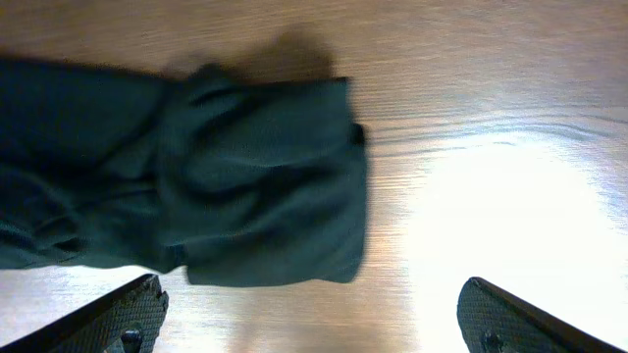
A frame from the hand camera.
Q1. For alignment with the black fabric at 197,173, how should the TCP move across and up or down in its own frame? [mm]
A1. left: 81, then down: 21

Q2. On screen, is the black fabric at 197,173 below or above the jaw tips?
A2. above

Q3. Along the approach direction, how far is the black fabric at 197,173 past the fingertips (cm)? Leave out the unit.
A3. 13.3

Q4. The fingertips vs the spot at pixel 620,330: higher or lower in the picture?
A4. higher

